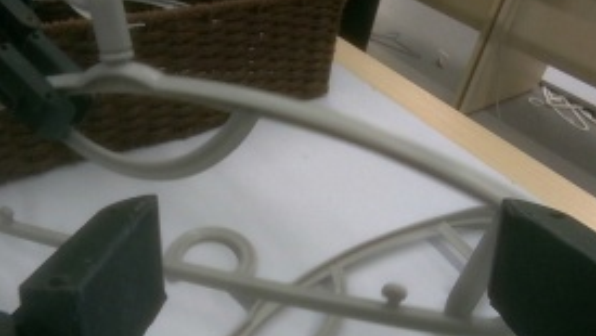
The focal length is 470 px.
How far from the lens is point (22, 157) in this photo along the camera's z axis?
1.187 ft

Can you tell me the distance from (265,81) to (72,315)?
16.83 inches

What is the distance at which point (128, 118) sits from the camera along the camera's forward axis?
0.400 metres

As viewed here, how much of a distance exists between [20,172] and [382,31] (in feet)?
7.564

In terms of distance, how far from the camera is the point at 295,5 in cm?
45.0

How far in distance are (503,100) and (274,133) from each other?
6.150 ft

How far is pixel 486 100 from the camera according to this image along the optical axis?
1.998 metres

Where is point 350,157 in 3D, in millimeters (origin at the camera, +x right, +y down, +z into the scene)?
(50, -10, 461)

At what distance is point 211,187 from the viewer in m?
0.397

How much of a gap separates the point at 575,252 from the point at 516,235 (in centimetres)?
1.5

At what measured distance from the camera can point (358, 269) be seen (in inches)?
13.77

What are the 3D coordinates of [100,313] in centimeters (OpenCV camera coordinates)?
(-3.0, 2.2, 6.9)

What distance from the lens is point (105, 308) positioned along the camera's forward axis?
0.071 m

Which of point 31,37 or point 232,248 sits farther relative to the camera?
point 232,248

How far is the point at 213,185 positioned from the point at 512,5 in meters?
1.599

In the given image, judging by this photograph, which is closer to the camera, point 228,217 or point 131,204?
point 131,204

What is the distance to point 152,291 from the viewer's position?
0.092 m

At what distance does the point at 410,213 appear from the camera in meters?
0.408

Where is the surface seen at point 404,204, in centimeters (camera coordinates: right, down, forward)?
(9.3, 3.3, 41.5)

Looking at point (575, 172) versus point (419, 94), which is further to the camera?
point (575, 172)

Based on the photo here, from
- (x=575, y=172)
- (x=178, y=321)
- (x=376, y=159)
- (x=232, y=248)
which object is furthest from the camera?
(x=575, y=172)

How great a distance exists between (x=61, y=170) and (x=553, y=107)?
218.4 centimetres

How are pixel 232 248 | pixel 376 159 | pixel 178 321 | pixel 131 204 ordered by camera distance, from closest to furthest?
1. pixel 131 204
2. pixel 178 321
3. pixel 232 248
4. pixel 376 159
